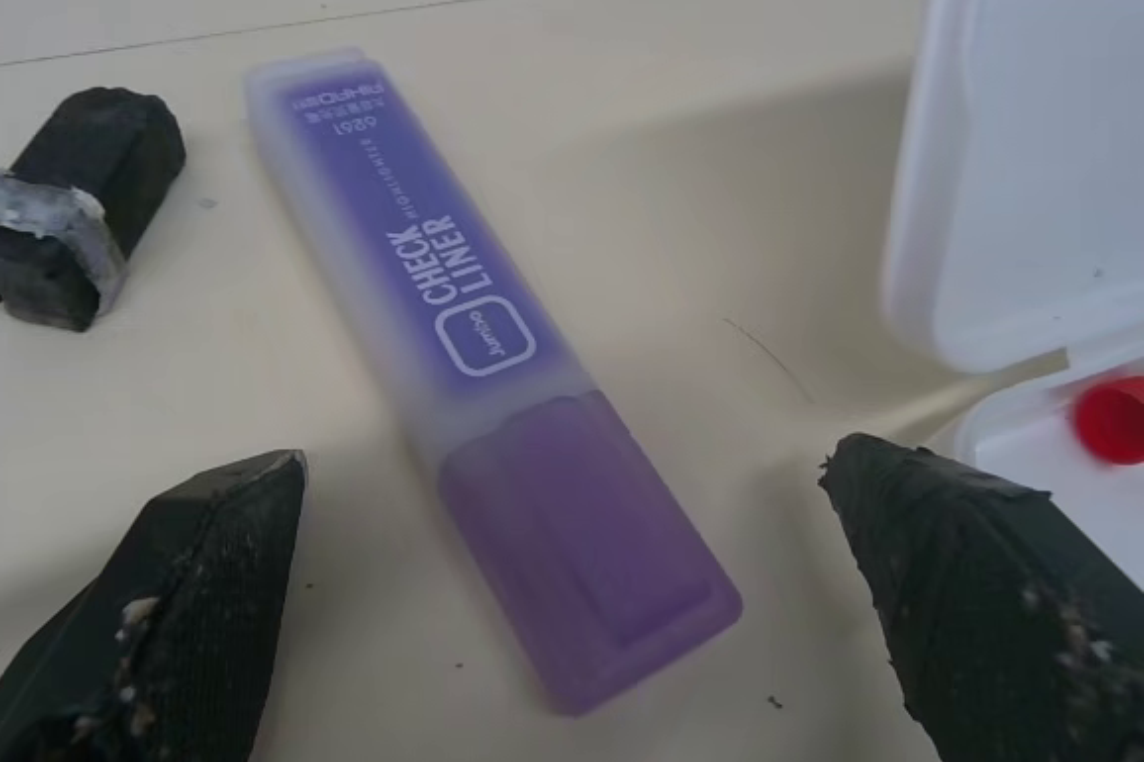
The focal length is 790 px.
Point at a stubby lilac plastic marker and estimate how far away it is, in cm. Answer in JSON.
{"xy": [610, 586], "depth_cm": 9.5}
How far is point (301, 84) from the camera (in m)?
0.138
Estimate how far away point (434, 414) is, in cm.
10.7
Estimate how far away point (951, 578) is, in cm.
7.5
